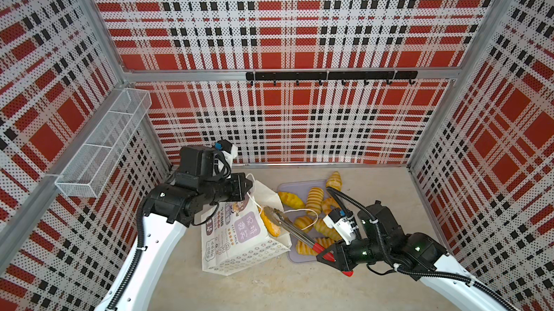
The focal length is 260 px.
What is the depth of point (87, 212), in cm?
76.3
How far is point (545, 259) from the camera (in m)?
0.652
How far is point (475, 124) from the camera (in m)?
0.877
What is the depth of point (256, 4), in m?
0.761
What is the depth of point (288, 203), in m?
1.065
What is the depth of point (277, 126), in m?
1.130
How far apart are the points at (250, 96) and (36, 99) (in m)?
0.626
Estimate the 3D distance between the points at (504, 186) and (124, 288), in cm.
99.0
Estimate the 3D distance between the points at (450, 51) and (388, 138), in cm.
39.2
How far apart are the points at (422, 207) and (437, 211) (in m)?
0.075
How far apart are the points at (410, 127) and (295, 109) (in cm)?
51.2
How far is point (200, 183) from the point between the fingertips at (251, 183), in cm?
18.4
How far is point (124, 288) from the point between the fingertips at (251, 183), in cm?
38.1
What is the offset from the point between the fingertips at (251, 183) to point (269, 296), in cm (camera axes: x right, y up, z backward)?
4.2, -36.9, -15.7
